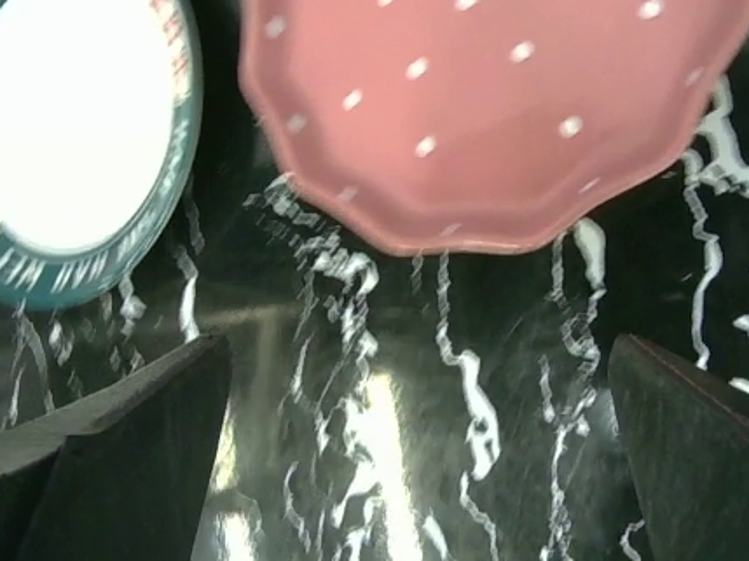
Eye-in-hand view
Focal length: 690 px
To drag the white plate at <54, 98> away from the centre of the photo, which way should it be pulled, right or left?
left

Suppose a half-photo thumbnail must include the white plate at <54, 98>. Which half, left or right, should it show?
left

